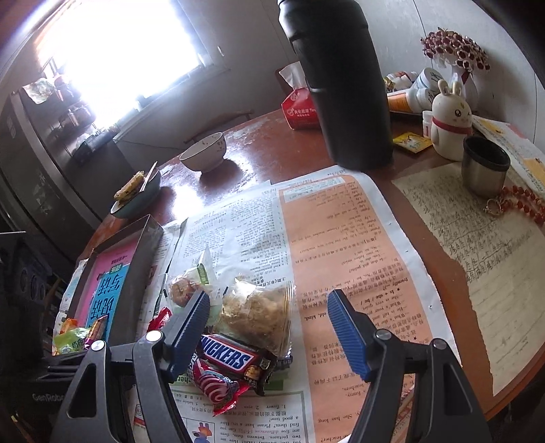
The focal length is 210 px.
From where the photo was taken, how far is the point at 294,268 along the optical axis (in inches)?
7.61

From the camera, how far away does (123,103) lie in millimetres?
966

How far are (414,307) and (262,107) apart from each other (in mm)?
1349

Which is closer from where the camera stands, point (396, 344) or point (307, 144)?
point (396, 344)

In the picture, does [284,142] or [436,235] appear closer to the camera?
[436,235]

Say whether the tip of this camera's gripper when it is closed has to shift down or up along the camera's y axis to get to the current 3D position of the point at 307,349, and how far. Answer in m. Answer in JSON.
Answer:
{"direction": "down", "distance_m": 0.047}

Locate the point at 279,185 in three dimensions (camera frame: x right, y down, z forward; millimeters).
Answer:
(14, -77, 295)

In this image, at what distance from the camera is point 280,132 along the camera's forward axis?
1.479 ft

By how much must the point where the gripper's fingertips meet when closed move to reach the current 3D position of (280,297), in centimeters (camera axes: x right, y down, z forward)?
(0.7, 0.9, 2.8)

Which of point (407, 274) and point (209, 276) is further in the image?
point (209, 276)

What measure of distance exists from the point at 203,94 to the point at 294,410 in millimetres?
1447

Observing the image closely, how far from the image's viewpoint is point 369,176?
22.4cm

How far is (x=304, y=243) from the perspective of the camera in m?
0.208

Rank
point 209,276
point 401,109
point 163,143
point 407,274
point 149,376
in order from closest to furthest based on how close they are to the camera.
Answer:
point 149,376, point 407,274, point 209,276, point 401,109, point 163,143

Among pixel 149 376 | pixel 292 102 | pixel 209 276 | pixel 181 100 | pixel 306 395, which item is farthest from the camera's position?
pixel 181 100

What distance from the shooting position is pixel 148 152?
1199 mm

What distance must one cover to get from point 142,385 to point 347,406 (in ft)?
0.419

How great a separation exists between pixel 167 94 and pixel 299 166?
4.127ft

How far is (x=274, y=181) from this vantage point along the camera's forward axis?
30.9 cm

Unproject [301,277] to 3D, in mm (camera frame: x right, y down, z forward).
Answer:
(28, 35, 184)

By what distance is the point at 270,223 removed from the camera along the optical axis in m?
0.241

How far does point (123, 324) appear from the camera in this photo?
0.644ft

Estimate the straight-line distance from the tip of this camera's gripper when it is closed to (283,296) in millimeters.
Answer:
32

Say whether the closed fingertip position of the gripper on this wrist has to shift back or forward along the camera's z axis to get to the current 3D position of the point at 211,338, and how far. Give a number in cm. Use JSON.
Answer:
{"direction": "forward", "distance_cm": 2.7}

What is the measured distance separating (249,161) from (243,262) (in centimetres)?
25.3

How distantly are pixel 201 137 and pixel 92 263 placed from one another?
1119mm

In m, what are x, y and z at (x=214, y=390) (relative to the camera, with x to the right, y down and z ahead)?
(-0.041, 0.112, 0.121)
